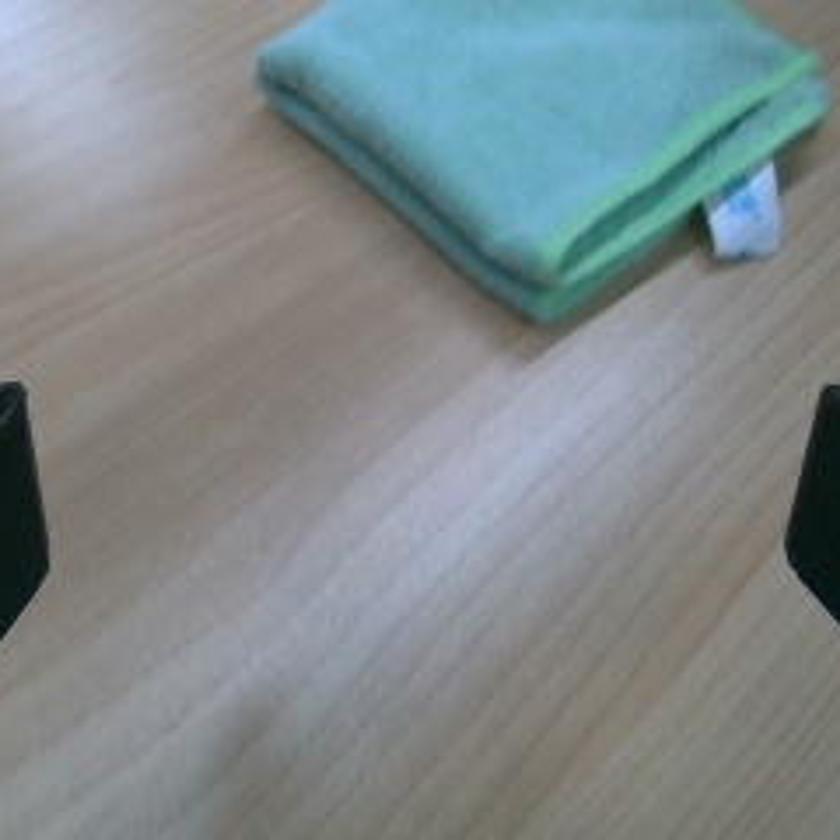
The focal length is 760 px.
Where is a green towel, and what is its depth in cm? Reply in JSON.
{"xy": [544, 120], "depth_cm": 19.6}
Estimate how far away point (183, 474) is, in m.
0.175
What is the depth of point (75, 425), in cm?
18.2
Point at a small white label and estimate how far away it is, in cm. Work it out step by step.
Pixel: (747, 222)
Endpoints: (738, 181), (749, 257)
Size in pixels = √((749 - 738)² + (257 - 181)²) = 77 px
Physical size ≈ 2.0 cm
Distance from the camera = focal length × physical size / size in pixels = 760 × 2.0 / 77 = 19.7 cm
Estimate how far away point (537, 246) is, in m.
0.176
